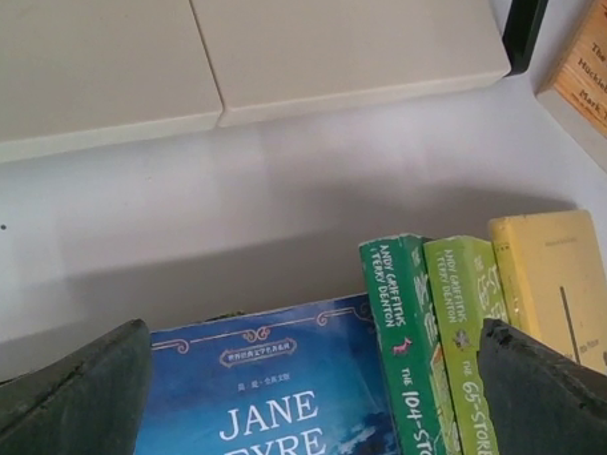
is the surface at (185, 160) behind the surface at (523, 127) depth-wise
Answer yes or no.
no

Depth to the surface at (229, 422), please. Use a full sentence.
The camera is separated from the surface at (229, 422) by 26.6 centimetres.

Measured from the camera, is the surface at (169, 104) farther than the surface at (141, 443)? Answer yes or no.
yes

The surface at (493, 33) and the surface at (561, 371): which of them is farther from the lens? Use a full sentence.
Checking the surface at (493, 33) against the surface at (561, 371), the farther from the camera turns out to be the surface at (493, 33).

The surface at (561, 371) and the surface at (493, 33): distance? Use a full sentence.
The direct distance between the surface at (561, 371) and the surface at (493, 33) works out to 37.7 centimetres.

